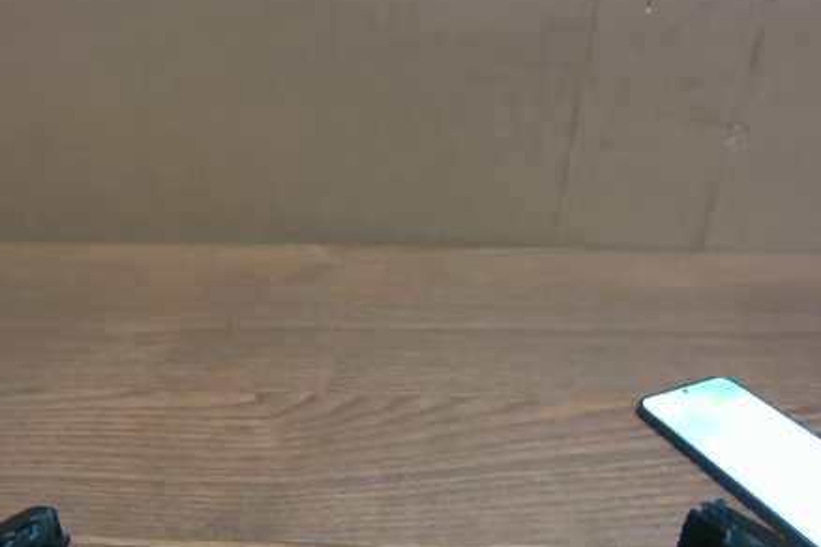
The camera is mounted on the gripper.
Question: how much further forward from the gripper tips to the phone
Round it.
Answer: approx. 0.17 metres

Question: Could you work out how far sideways the hand must move to line up with the phone? Round it.
Answer: right by 0.24 metres

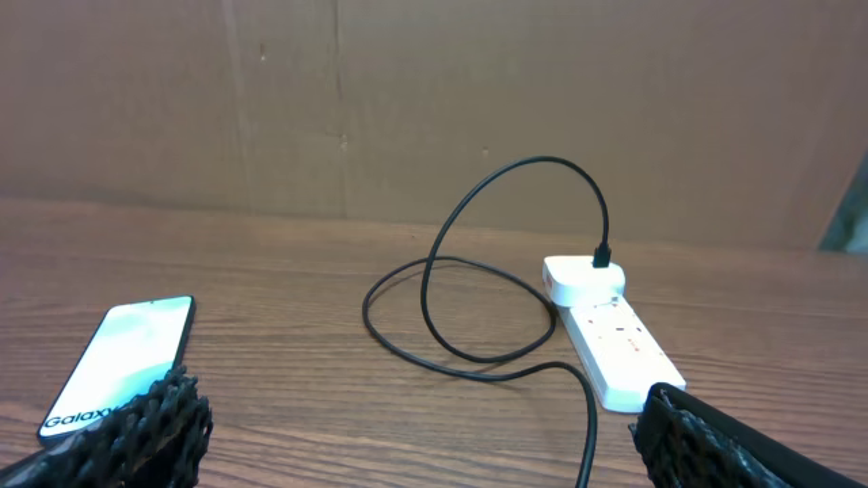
Question: how much further forward from the gripper tips to the phone
Round it.
Answer: approx. 0.22 metres

Question: Could you work out how far sideways the hand must move to line up with the phone? Round it.
Answer: left by 0.25 metres

